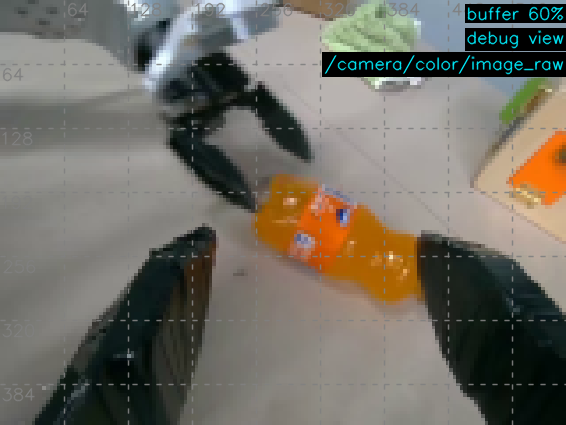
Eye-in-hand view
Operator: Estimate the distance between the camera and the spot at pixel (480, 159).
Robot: 16.4 inches.
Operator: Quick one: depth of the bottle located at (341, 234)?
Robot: 9.3 inches.
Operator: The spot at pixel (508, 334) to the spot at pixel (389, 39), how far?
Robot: 20.1 inches.
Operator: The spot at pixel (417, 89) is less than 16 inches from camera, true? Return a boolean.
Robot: False
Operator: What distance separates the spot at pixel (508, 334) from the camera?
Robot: 2.4 inches.
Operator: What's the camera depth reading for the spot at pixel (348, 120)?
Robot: 16.3 inches.
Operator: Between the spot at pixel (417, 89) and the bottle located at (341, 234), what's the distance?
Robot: 15.1 inches.
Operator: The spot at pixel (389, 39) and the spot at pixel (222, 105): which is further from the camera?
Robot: The spot at pixel (389, 39).
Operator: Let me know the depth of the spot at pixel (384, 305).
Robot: 9.8 inches.
